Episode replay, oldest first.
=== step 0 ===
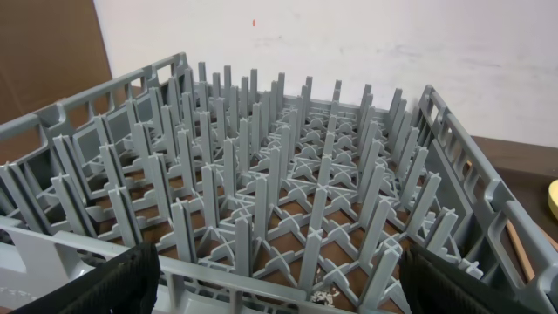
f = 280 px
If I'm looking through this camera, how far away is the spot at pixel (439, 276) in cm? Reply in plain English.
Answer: Roughly 7.3 cm from the viewpoint.
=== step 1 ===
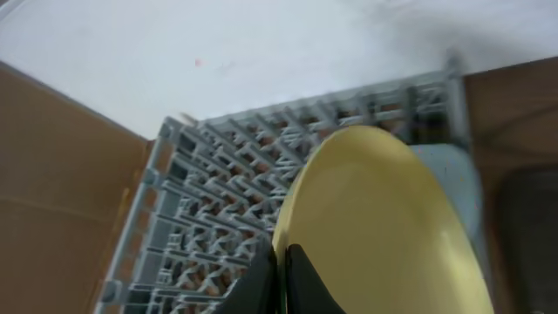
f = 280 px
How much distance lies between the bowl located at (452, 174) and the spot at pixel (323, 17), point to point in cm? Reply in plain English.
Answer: I get 23.2 cm.
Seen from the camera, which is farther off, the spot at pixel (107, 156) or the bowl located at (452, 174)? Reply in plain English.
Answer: The spot at pixel (107, 156), it's more distant.
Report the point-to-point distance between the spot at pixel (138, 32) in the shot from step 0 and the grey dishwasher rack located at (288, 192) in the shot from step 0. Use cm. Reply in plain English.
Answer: 49.6 cm or so.
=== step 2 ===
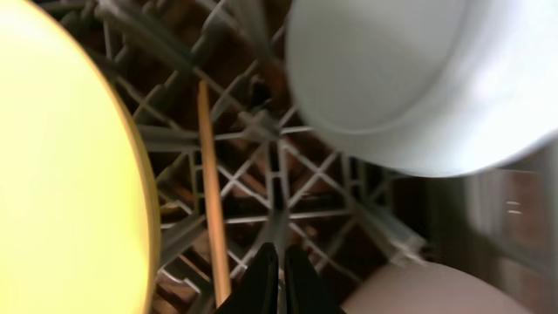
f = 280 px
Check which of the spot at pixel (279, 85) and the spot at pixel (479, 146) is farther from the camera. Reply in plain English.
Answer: The spot at pixel (279, 85) is farther.
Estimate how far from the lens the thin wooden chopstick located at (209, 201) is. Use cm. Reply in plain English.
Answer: Its depth is about 18.3 cm.
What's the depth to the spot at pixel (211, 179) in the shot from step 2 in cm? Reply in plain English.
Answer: Its depth is about 18.4 cm.
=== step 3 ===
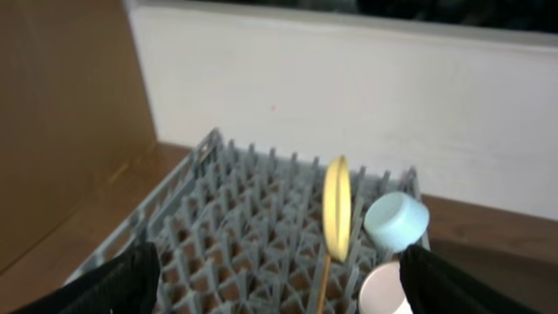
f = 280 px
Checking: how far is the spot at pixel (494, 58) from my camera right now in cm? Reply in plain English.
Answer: That's 51.2 cm.
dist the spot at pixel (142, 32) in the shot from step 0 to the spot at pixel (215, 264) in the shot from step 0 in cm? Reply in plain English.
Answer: Close to 54.6 cm.
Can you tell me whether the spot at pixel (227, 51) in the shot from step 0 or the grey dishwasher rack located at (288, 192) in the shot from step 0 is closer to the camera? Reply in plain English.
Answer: The grey dishwasher rack located at (288, 192) in the shot from step 0, by the look of it.
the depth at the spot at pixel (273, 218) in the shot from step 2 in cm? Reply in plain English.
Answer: 18.3 cm from the camera.
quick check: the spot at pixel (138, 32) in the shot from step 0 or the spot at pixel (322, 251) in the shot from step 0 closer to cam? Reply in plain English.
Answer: It's the spot at pixel (322, 251) in the shot from step 0.
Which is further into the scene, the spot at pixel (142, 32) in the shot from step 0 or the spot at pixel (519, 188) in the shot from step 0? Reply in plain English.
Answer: The spot at pixel (142, 32) in the shot from step 0 is the more distant one.
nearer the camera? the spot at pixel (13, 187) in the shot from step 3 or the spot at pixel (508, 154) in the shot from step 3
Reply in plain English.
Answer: The spot at pixel (13, 187) in the shot from step 3 sits closer.
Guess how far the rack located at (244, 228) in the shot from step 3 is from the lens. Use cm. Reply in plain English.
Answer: The depth is 57.5 cm.
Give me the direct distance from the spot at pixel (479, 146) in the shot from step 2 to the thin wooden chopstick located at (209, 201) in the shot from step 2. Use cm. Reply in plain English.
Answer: Somewhere around 14.7 cm.
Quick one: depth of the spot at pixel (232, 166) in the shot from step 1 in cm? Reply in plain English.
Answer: 51.6 cm, roughly.
